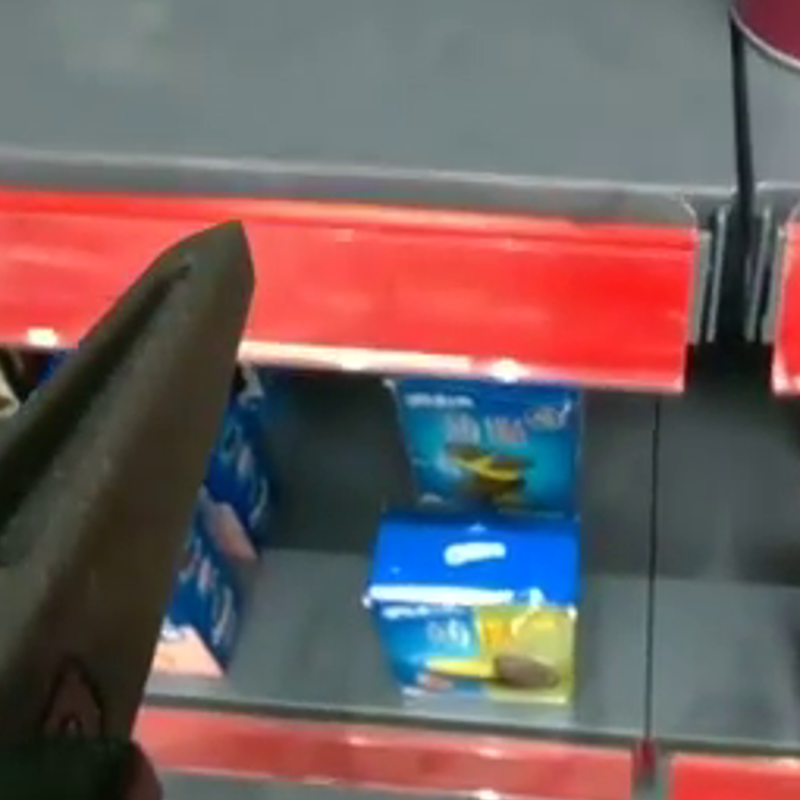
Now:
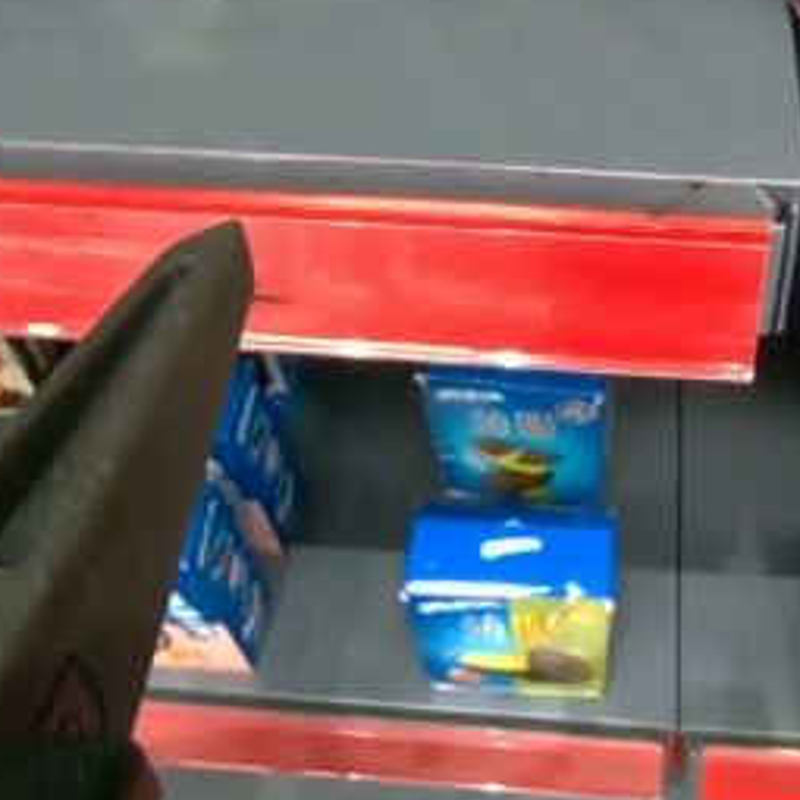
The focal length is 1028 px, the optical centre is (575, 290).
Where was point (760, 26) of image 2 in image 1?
[701, 36]
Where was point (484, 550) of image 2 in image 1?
[448, 555]
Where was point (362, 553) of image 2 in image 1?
[332, 558]
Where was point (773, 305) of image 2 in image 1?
[702, 314]
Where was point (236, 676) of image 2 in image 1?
[205, 679]
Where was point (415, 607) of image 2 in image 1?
[379, 612]
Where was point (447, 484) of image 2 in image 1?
[420, 489]
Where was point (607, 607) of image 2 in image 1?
[569, 613]
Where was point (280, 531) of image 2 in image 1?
[253, 535]
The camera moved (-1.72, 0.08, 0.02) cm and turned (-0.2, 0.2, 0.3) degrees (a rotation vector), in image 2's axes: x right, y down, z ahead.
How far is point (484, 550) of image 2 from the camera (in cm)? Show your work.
In image 1: (448, 555)
Lens distortion: small
With the camera's turn undone = (448, 555) rotated by (0.2, -0.2, -0.3) degrees = (446, 552)
Shift in x = 446 - 484 = -38 px
Pixels from centre = 446 - 575 = -129 px
Depth = (focal length · move right - pixels from centre · move ahead) / shift = (1028 · (-1.72) - (-129) · 0.02) / (-38) = (-1768.16 - (-2.58)) / (-38) = -1765.58 / (-38) = 46.5 cm
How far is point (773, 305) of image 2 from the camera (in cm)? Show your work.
In image 1: (702, 314)
Lens distortion: small
With the camera's turn undone = (702, 314) rotated by (0.2, -0.2, -0.3) degrees = (698, 310)
Shift in x = 698 - 773 = -75 px
Pixels from centre = 698 - 575 = 123 px
Depth = (focal length · move right - pixels from centre · move ahead) / shift = (1028 · (-1.72) - 123 · 0.02) / (-75) = (-1768.16 - 2.46) / (-75) = -1770.62 / (-75) = 23.6 cm
